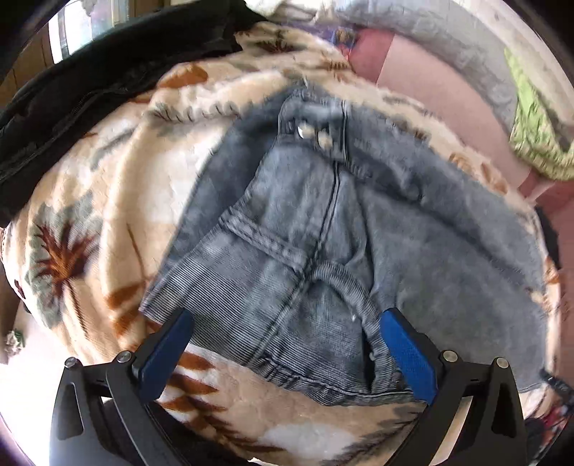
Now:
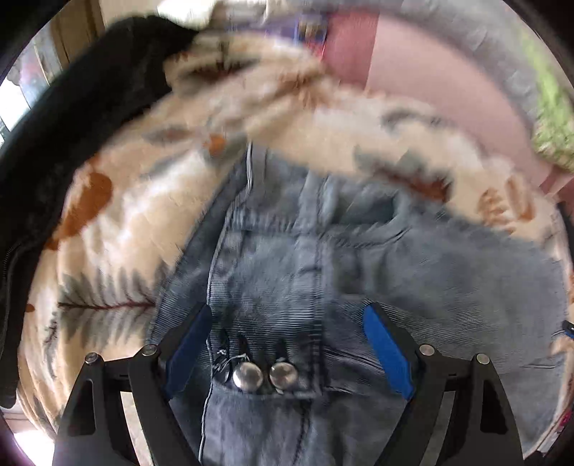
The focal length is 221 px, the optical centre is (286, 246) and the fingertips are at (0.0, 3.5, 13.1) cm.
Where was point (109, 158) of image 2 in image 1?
[205, 64]
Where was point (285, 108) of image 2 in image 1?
[323, 74]
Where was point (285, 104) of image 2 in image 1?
[323, 72]
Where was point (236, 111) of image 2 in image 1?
[291, 67]
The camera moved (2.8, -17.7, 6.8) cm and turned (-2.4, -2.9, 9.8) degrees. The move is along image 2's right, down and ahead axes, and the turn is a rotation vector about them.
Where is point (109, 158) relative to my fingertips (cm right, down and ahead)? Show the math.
Match in image 1: (205, 64)
Lens distortion: too large to triangulate
Depth ≈ 16.5 cm
Right of the camera ≈ -18.9 cm
Down from the camera ≈ -9.5 cm
Offset = (right, down, depth) − fingertips = (-18.9, -9.5, 16.5) − (0.0, 3.5, 13.1) = (-18.9, -13.0, 3.4) cm
Between the fingers? no
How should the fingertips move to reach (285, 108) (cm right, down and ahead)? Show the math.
Match in image 1: (323, 74)
Lens distortion: too large to triangulate
Depth ≈ 23.0 cm
Right of the camera ≈ 0.0 cm
Down from the camera ≈ -16.7 cm
Offset = (right, down, depth) − fingertips = (0.0, -16.7, 23.0) − (0.0, 3.5, 13.1) = (0.0, -20.2, 9.9) cm
Between the fingers? no
